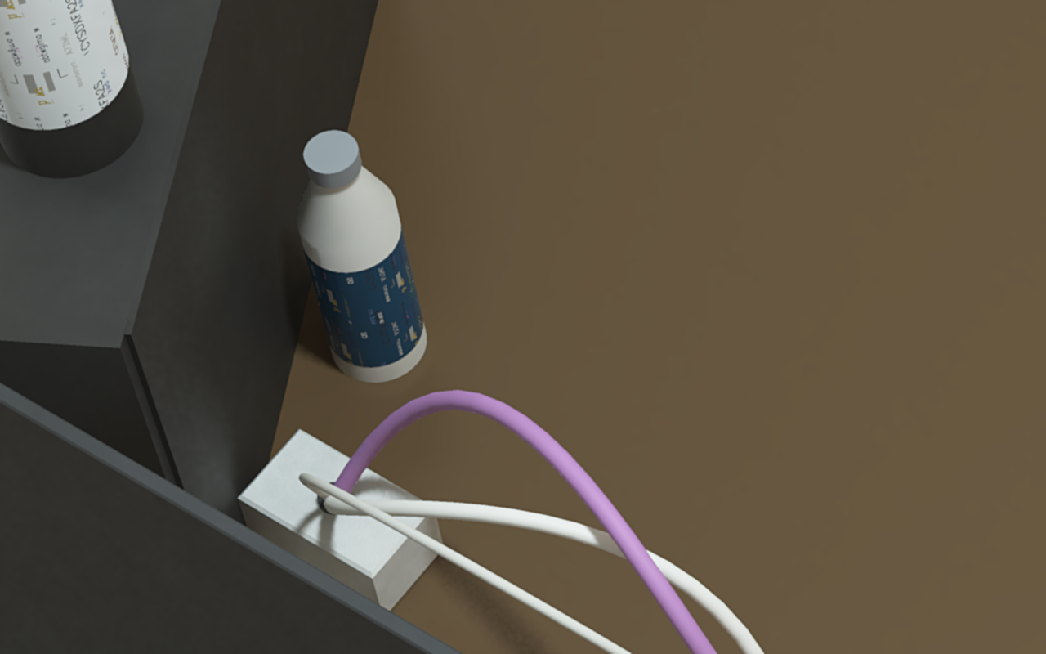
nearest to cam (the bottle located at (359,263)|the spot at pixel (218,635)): The spot at pixel (218,635)
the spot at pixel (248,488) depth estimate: 2.05 m
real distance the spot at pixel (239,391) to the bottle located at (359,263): 0.10 m
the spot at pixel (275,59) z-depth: 2.08 m
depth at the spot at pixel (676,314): 2.14 m
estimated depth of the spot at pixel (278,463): 2.06 m
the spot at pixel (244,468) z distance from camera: 2.06 m
